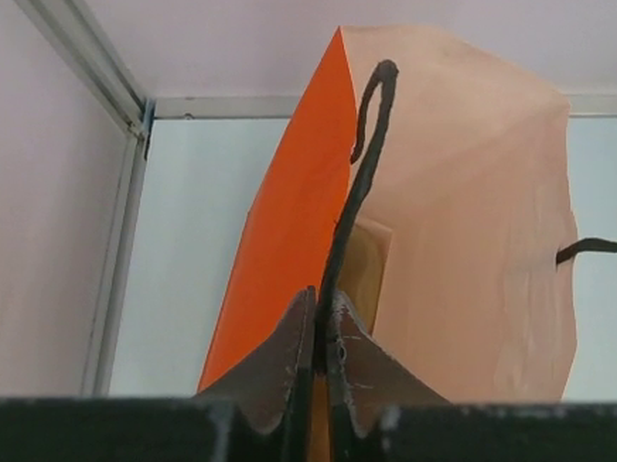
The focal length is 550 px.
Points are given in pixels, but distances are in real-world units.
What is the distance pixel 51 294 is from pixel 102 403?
1.536ft

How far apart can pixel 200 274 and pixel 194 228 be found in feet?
0.145

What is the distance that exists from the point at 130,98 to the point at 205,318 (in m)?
0.234

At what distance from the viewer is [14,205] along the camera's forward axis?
16.20 inches

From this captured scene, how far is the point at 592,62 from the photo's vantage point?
1.549 feet

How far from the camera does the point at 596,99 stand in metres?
0.505

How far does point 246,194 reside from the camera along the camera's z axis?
0.505m

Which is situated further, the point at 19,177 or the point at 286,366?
the point at 19,177

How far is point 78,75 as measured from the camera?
19.33 inches

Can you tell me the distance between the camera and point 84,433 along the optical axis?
3.4 cm

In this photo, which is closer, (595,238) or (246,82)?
(595,238)

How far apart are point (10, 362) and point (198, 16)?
0.304 meters

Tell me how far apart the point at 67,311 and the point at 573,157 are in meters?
0.463

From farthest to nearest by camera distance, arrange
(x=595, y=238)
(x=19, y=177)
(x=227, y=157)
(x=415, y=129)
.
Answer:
(x=227, y=157), (x=595, y=238), (x=19, y=177), (x=415, y=129)

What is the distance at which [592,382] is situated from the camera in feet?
1.371

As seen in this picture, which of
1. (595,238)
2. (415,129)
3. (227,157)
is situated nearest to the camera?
(415,129)

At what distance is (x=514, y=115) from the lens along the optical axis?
208 millimetres

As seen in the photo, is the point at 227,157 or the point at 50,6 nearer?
the point at 50,6

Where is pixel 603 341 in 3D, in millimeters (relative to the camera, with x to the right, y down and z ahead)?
(234, 88, 428)

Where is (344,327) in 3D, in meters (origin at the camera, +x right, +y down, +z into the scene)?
(0.007, 0.019, 0.110)

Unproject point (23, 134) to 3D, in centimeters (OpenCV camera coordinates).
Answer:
(-21.5, -7.3, 42.1)

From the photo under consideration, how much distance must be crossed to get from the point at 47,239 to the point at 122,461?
1.527ft

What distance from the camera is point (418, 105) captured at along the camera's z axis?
0.208 meters
